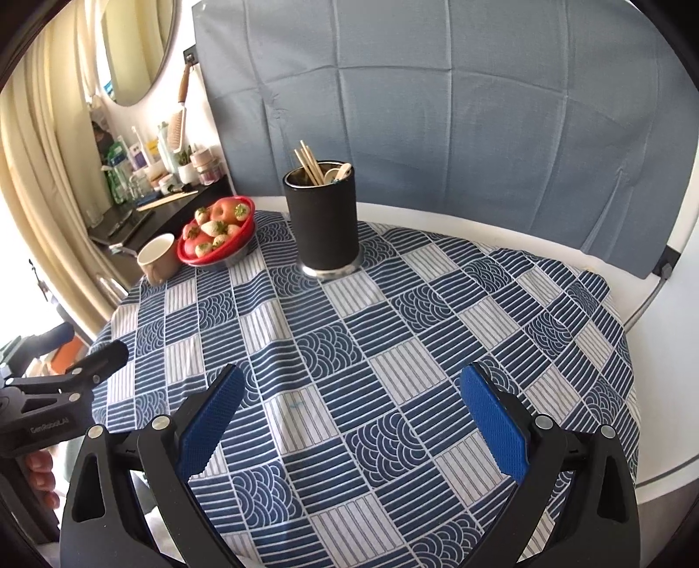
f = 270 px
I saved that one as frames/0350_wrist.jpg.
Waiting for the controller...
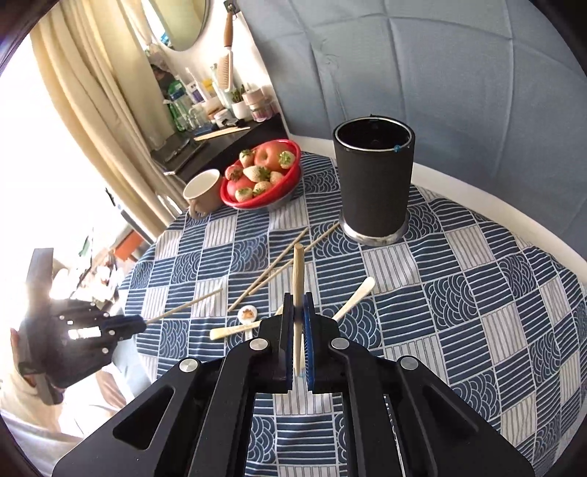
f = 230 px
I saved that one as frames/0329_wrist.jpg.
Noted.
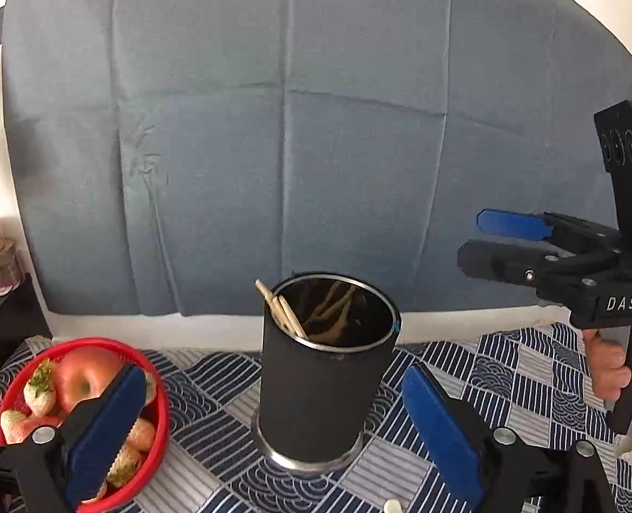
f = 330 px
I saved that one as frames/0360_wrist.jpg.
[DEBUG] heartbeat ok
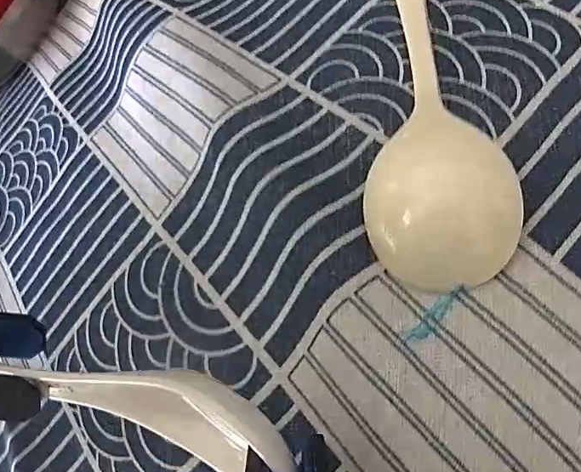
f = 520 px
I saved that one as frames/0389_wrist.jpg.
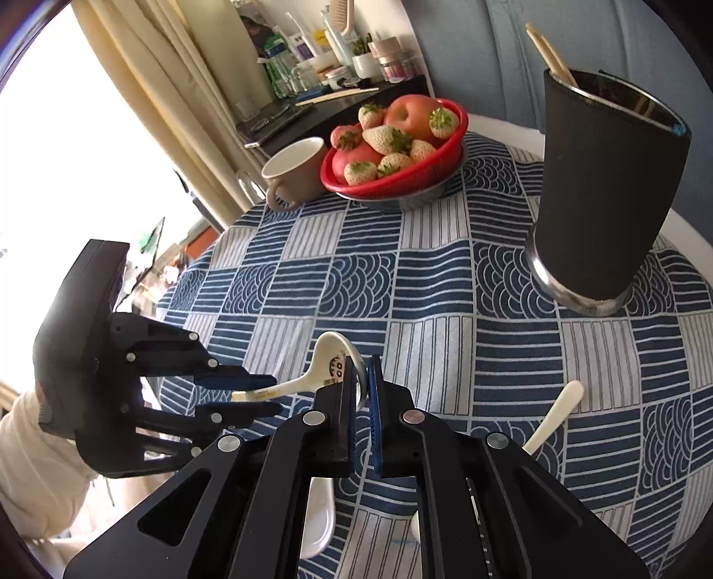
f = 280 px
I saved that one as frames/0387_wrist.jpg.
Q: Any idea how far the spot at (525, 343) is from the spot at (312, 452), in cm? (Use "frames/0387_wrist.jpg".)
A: Approx. 17.5 cm.
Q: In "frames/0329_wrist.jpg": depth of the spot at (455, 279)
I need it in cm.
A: Approx. 26.1 cm.
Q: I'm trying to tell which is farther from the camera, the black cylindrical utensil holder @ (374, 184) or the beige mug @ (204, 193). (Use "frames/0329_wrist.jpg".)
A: The beige mug.
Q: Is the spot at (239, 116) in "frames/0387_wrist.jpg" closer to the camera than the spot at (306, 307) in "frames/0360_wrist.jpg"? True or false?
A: False.
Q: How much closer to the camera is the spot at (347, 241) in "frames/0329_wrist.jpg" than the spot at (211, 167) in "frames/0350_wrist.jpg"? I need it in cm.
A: 27.0 cm.
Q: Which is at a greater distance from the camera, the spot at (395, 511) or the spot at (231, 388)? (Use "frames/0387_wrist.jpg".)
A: The spot at (231, 388).
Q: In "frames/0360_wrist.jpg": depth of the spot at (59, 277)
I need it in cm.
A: Approx. 38.5 cm.
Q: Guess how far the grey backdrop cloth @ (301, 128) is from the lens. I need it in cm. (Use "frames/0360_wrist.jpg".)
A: Approx. 36.0 cm.
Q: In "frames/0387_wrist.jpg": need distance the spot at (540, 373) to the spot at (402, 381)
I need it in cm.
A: Approx. 10.6 cm.
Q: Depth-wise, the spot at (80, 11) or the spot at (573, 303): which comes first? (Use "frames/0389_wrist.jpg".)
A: The spot at (573, 303).
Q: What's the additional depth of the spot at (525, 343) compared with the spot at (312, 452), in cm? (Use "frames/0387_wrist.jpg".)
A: Approx. 10.6 cm.
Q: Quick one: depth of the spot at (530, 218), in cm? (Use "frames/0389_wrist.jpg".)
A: Approx. 12.5 cm.
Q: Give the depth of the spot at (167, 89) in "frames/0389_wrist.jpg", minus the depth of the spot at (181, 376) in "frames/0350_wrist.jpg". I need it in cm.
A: -12.0 cm.
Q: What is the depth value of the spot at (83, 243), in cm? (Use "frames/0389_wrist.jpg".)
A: Approx. 20.2 cm.
